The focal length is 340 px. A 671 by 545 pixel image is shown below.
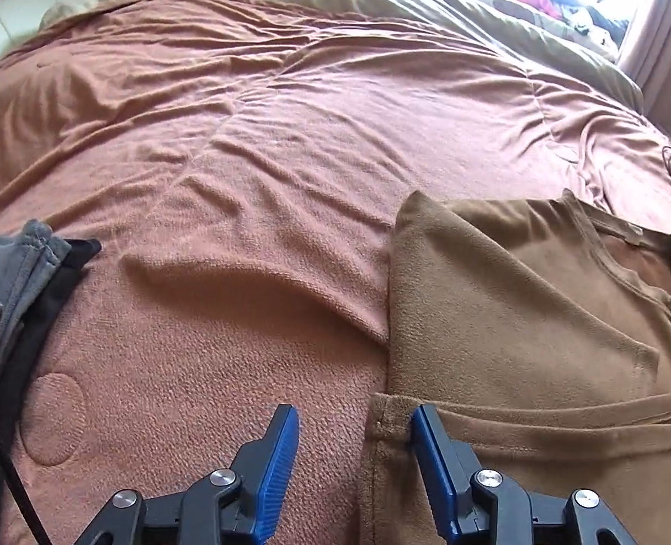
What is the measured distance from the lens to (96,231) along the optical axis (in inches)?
7.73

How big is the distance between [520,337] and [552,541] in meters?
0.118

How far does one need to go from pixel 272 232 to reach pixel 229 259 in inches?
1.60

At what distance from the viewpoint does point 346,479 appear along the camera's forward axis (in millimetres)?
115

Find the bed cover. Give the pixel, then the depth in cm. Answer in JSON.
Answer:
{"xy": [251, 174], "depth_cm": 24.2}

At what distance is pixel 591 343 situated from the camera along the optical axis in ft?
0.511

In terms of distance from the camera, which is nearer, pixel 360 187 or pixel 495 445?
pixel 495 445

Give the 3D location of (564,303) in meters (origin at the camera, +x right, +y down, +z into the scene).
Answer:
(0.137, 0.014, 0.171)

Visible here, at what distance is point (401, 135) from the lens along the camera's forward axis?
0.306 metres

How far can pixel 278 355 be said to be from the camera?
5.80 inches

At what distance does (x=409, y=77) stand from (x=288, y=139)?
0.870ft

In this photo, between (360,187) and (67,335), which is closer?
(67,335)

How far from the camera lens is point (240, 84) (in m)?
0.378

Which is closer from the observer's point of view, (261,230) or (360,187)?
(261,230)

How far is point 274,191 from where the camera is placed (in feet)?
0.738

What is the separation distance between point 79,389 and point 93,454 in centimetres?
3.6

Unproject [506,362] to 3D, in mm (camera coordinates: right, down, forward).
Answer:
(82, 41, 144)

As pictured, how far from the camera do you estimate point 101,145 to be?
280 millimetres
